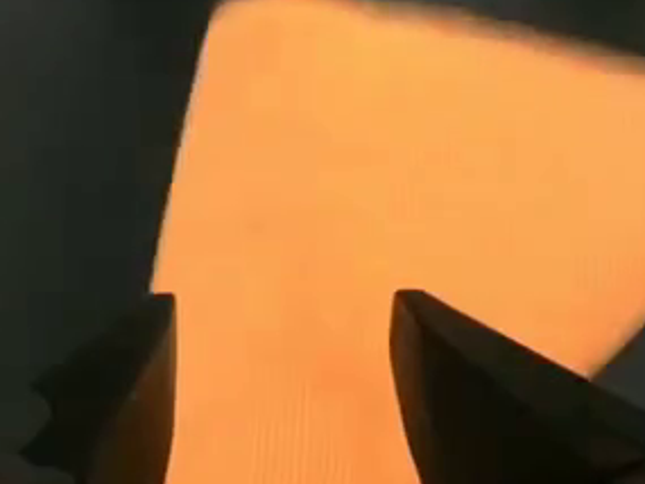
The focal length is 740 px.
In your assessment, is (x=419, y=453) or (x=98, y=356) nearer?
(x=98, y=356)

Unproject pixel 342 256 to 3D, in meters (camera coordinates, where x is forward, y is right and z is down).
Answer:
(0.225, 0.005, 0.004)

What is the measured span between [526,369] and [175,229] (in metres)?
0.167

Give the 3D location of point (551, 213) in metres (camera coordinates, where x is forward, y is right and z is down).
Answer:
(0.225, 0.065, -0.009)

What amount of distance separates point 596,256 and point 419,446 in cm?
13.6

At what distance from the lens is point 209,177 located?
240mm

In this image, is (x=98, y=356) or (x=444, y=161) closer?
(x=98, y=356)

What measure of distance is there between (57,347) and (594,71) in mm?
191

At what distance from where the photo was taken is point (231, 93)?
9.95 inches

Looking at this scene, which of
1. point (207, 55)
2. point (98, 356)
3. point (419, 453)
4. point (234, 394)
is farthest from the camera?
point (207, 55)

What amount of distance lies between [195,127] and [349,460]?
0.391ft

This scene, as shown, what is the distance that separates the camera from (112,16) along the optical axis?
276mm

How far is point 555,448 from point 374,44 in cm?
20.4

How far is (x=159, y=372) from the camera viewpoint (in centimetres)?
8.7

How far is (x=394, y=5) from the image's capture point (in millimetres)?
265

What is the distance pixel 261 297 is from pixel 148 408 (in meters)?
0.140

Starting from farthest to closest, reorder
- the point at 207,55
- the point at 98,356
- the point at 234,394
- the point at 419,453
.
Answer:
1. the point at 207,55
2. the point at 234,394
3. the point at 419,453
4. the point at 98,356

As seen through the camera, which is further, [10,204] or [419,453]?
[10,204]

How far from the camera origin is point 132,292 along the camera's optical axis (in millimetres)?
231

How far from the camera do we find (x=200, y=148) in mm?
245

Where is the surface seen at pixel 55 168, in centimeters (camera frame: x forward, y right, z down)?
(25.1, -9.6, -2.6)

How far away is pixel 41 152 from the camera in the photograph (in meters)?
0.254

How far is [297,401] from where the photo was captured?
209 millimetres
